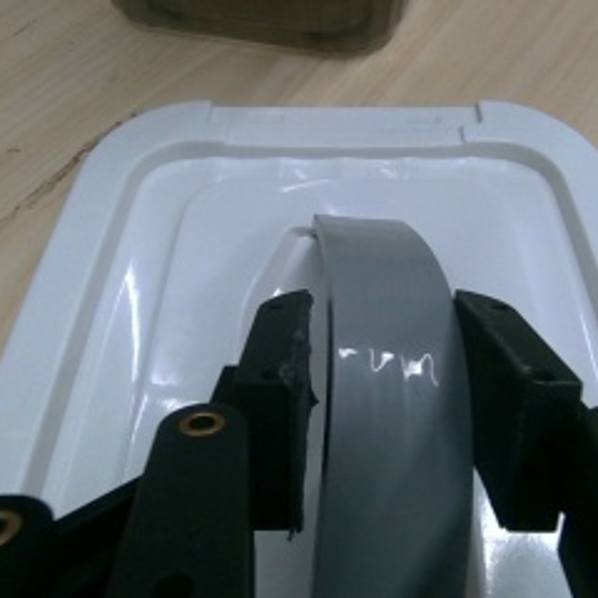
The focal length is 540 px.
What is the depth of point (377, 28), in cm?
21.1
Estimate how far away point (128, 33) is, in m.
0.230
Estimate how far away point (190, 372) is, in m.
0.146
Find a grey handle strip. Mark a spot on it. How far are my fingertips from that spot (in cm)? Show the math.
Where the fingertips would meet: at (380, 334), depth: about 11.4 cm
Grey handle strip: at (397, 462), depth: about 7.8 cm
Ahead = object depth - fingertip depth = 7.8 - 11.4 = -3.6 cm
Right of the fingertips: about 0.0 cm
Down from the fingertips: about 1.6 cm
Straight-line distance = sqrt(ahead^2 + right^2 + down^2) = sqrt((-3.6)^2 + 0.0^2 + 1.6^2) = 3.9 cm
